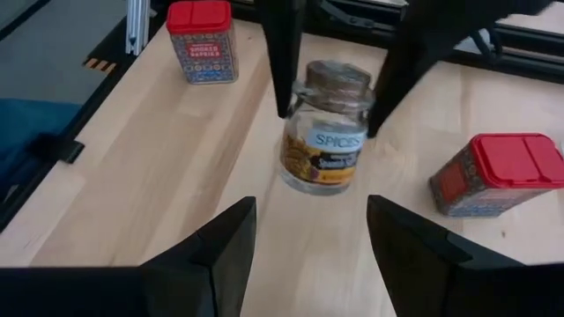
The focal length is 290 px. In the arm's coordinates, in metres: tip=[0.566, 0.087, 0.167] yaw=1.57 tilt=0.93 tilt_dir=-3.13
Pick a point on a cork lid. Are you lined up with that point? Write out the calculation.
Cork lid: at (338, 81)
Spot straight below the gripper: (298, 282)
Gap right in the picture ≈ 0.014 m
Gap up in the picture ≈ 0.053 m
Picture right, in the arm's axes = (cos(yaw), sin(yaw)) = (cos(1.57), sin(1.57)) = (0.001, 1.000)
Picture up, in the arm's axes = (-sin(yaw), cos(yaw)) = (-1.000, 0.001)
Move = gap right · picture right + gap up · picture up = 0.014 · (0.001, 1.000) + 0.053 · (-1.000, 0.001) = (-0.053, 0.014) m
Goal = tip + move = (0.566, 0.087) + (-0.053, 0.014) = (0.513, 0.101) m
Distance to move = √((-0.053)² + 0.014²) = 0.055 m
Lined up (within 0.02 m)? 0.055 ≥ 0.02, so no
